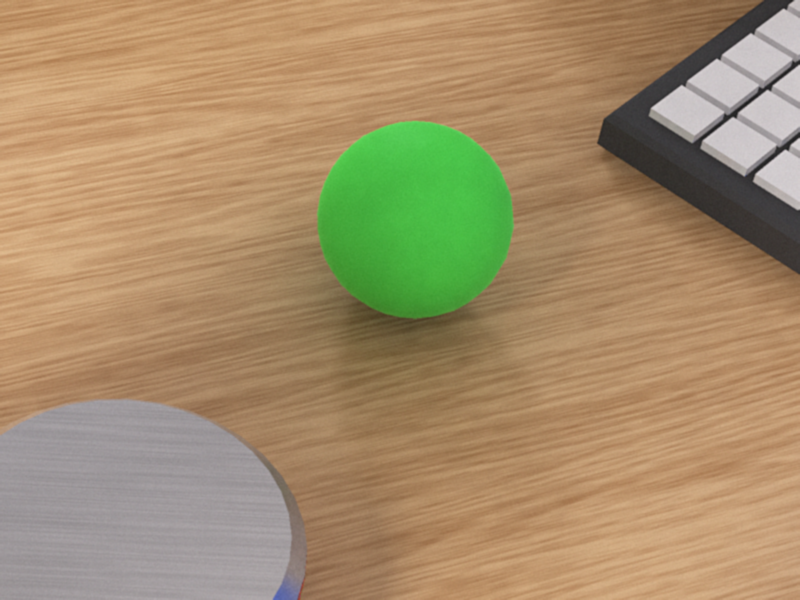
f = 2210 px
Q: Would the ball near x=415, y=219 be more than 87 cm from the camera in this shot?
A: No.
Q: Please identify which of the spot at pixel x=199, y=113 and the spot at pixel x=113, y=587 is nearest the camera.
A: The spot at pixel x=113, y=587.
Q: the depth at the spot at pixel x=737, y=168, in centimetres? Round it.
A: 64 cm.
